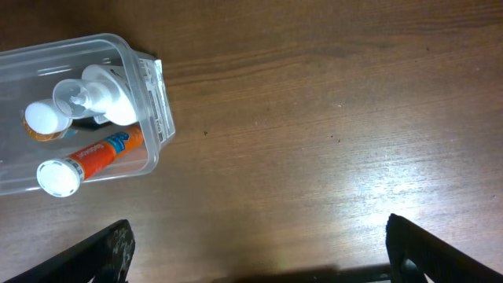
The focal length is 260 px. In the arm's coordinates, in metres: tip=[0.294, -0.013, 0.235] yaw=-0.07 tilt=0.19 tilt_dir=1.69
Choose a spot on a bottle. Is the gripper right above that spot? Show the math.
Bottle: at (95, 95)
Spot straight below the gripper: (257, 122)
Error right in the picture ≈ -0.131 m
Error up in the picture ≈ 0.043 m
Picture right, in the arm's axes = (cos(yaw), sin(yaw)) = (cos(-0.07), sin(-0.07)) = (0.998, -0.070)
Picture up, in the arm's axes = (-sin(yaw), cos(yaw)) = (0.070, 0.998)
Move = error right * picture right + error up * picture up = -0.131 * (0.998, -0.070) + 0.043 * (0.070, 0.998) = (-0.128, 0.052) m
Goal = tip + move = (0.294, -0.013) + (-0.128, 0.052) = (0.166, 0.039) m
Distance to move = sqrt((-0.128)^2 + 0.052^2) = 0.138 m
Lined up (within 0.02 m)? 0.138 >= 0.02, so no
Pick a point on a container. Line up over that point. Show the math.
Container: at (41, 75)
Spot straight below the gripper: (257, 122)
Error right in the picture ≈ -0.283 m
Error up in the picture ≈ 0.060 m
Picture right, in the arm's axes = (cos(yaw), sin(yaw)) = (cos(-0.07), sin(-0.07)) = (0.998, -0.070)
Picture up, in the arm's axes = (-sin(yaw), cos(yaw)) = (0.070, 0.998)
Move = error right * picture right + error up * picture up = -0.283 * (0.998, -0.070) + 0.060 * (0.070, 0.998) = (-0.278, 0.080) m
Goal = tip + move = (0.294, -0.013) + (-0.278, 0.080) = (0.016, 0.067) m
Distance to move = sqrt((-0.278)^2 + 0.080^2) = 0.289 m
Already lined up (within 0.02 m)? 0.289 >= 0.02, so no
